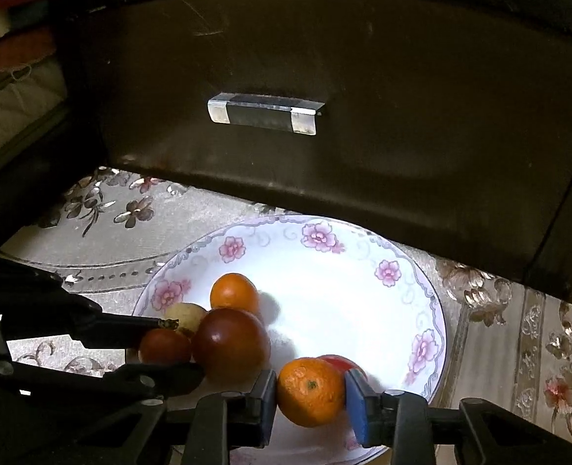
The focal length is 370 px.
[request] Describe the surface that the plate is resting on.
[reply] The plate rests on a light-coloured covering decorated with a floral pattern.
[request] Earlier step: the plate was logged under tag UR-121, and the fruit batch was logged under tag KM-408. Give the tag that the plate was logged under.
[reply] The plate was logged under tag UR-121.
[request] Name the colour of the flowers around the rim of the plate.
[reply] The flowers around the rim are pink.
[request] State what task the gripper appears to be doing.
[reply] The gripper appears to be picking up or placing a round orange fruit at the plate.
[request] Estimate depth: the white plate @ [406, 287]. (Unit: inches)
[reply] 8.2
